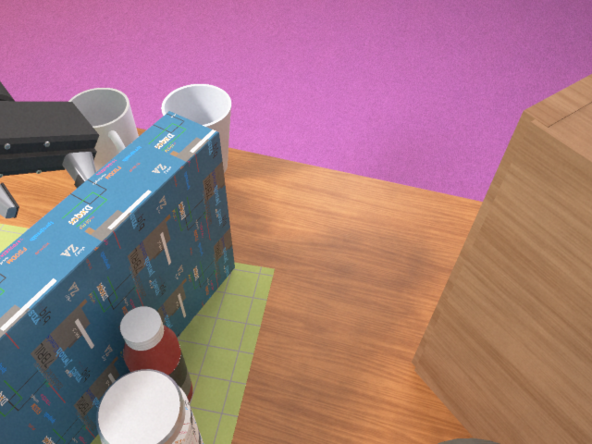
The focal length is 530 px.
Compare the depth of the bottle near x=154, y=347 and the spot at x=217, y=327; which is closer to the camera? Answer in a sentence.
Looking at the bottle near x=154, y=347 and the spot at x=217, y=327, what sits nearer the lens is the bottle near x=154, y=347.
Compare the depth of the spot at x=163, y=339 and the spot at x=578, y=65; which is closer to the camera? Answer in a sentence.
Looking at the spot at x=163, y=339 and the spot at x=578, y=65, what sits nearer the lens is the spot at x=163, y=339.
Compare the depth of the spot at x=128, y=287 and the spot at x=536, y=100; which is closer to the camera? Answer in a sentence.
Looking at the spot at x=128, y=287 and the spot at x=536, y=100, what sits nearer the lens is the spot at x=128, y=287.
Give me the depth of the spot at x=139, y=278. In mm, please. Tell me briefly.
The scene depth at the spot at x=139, y=278 is 415 millimetres.
How far is the spot at x=109, y=326 from me, looking through this camera in mm? Tell me briefly.
The depth of the spot at x=109, y=326 is 406 millimetres.
